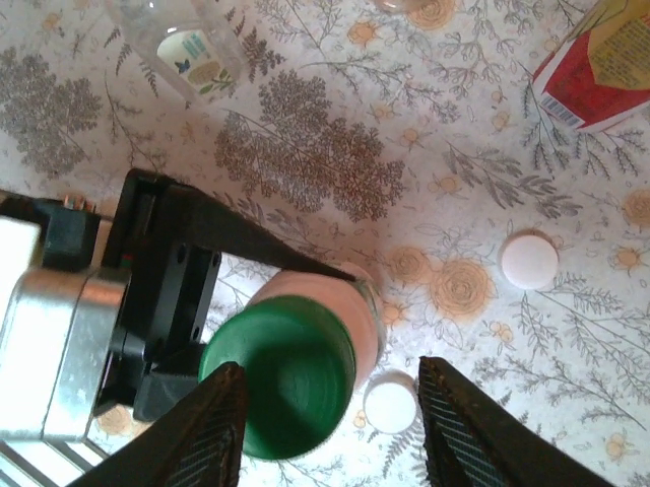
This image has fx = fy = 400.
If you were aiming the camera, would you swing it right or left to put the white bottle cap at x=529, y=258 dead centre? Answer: right
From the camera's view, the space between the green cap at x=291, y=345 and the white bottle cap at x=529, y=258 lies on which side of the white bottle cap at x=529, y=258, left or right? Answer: left
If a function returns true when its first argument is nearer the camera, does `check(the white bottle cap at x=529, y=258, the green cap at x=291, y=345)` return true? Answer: no
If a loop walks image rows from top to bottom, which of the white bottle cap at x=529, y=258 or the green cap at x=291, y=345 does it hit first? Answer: the white bottle cap
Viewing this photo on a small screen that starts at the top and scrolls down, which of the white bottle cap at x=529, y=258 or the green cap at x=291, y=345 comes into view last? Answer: the green cap
